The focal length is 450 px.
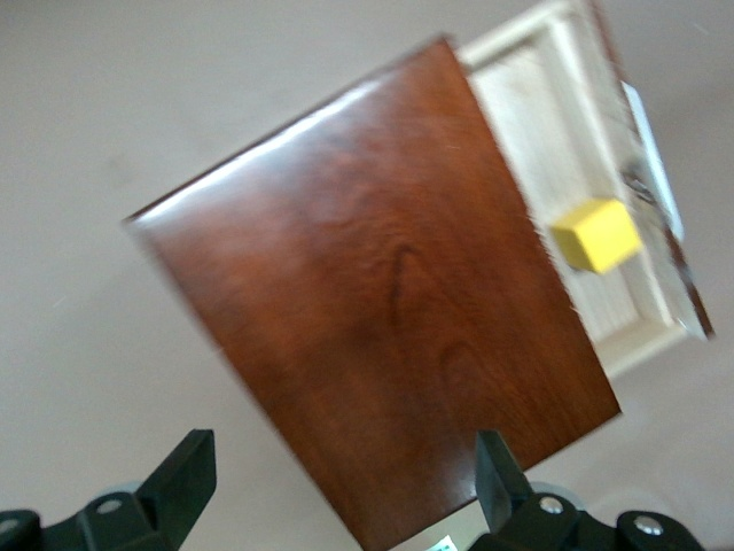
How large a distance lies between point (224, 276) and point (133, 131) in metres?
0.276

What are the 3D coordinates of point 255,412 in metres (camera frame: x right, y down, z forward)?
(-0.148, 0.169, 0.567)

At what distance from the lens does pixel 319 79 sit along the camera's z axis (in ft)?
1.619

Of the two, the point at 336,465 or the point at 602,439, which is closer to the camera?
the point at 336,465

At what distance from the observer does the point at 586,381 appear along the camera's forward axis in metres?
0.373

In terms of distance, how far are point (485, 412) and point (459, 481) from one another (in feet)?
0.218

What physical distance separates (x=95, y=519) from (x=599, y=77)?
423 millimetres

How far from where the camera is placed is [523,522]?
10.0cm

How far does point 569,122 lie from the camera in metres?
0.405

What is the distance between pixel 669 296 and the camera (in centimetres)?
41.5

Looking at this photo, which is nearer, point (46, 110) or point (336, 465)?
point (336, 465)

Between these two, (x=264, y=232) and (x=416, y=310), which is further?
(x=416, y=310)

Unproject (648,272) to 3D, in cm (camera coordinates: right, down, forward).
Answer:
(26.3, -0.8, 41.8)

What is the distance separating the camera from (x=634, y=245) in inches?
15.76

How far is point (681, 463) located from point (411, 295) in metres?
0.595

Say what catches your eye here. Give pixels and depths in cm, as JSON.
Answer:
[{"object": "tray", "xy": [574, 138], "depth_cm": 41.1}]

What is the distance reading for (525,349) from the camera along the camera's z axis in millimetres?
359

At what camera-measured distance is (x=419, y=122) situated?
12.31 inches
